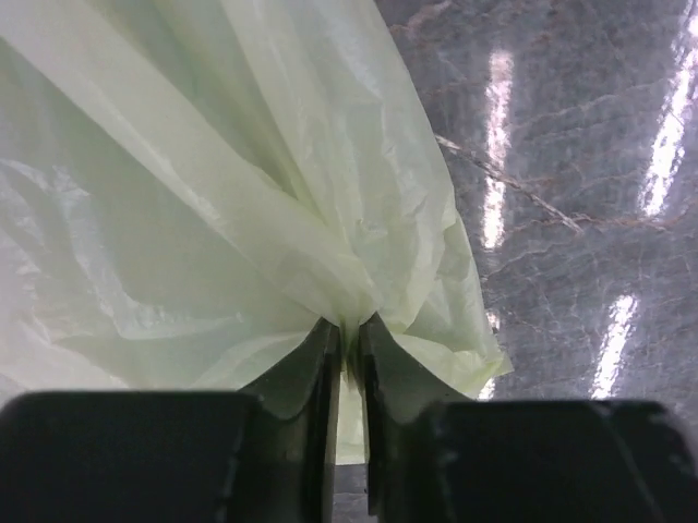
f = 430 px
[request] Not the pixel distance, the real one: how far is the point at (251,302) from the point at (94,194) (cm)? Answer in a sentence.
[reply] The estimated distance from the point at (94,194) to the point at (251,302) is 6.7 centimetres.
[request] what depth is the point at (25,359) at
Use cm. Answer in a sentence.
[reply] Relative to the camera, the point at (25,359) sits at a depth of 18.4 centimetres.
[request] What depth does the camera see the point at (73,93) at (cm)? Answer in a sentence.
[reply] Along the camera's viewing axis, the point at (73,93) is 12.7 centimetres out.
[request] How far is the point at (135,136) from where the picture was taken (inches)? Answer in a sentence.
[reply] Looking through the camera, the point at (135,136) is about 5.3 inches away.
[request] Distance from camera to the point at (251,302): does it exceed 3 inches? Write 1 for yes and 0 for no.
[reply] 1
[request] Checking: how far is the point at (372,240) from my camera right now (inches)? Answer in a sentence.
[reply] The point at (372,240) lies at roughly 5.8 inches from the camera.
